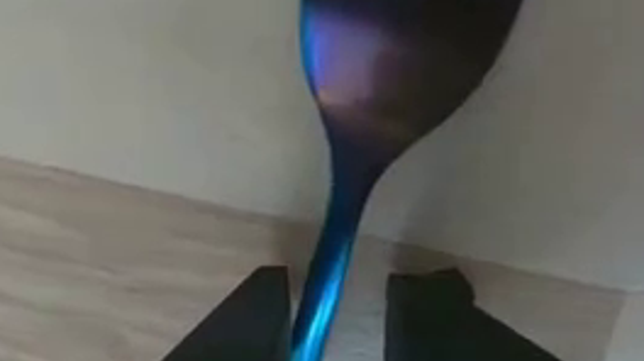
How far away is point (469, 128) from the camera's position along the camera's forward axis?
0.10 meters

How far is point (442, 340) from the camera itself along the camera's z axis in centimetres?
8.5

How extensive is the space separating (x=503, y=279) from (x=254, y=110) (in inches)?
1.58

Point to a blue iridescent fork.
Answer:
(396, 57)

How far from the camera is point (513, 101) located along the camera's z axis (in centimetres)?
9.8

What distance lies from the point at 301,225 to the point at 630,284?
0.04m

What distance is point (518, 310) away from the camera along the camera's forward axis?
10.9 centimetres

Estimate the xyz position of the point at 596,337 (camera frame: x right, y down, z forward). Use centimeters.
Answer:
(3.6, 2.1, 10.8)

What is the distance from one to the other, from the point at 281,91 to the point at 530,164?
33 millimetres

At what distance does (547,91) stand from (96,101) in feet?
0.20

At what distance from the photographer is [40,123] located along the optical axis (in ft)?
0.37

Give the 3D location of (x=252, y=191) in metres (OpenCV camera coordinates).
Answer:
(-0.010, 0.002, 0.111)

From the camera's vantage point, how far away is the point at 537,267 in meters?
0.11

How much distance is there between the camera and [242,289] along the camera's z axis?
0.10m

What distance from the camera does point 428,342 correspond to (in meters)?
0.09
